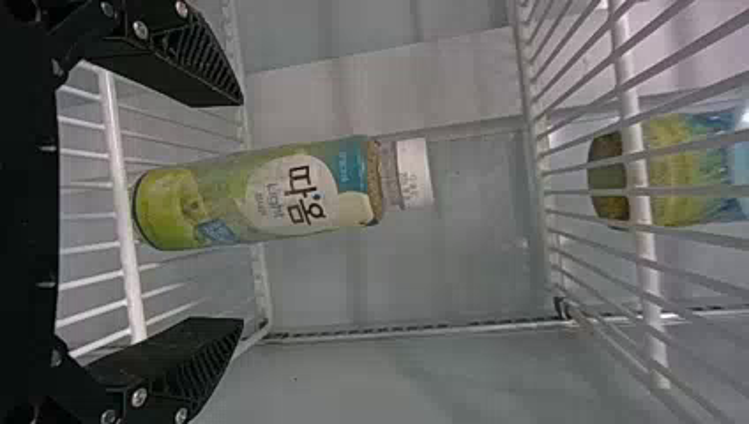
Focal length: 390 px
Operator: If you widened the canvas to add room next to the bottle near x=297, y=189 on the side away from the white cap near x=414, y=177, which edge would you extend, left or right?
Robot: Left.
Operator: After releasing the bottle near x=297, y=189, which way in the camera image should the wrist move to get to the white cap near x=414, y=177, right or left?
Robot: Right.
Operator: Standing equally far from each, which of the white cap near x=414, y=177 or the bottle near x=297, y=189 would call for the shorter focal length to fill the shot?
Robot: The bottle.
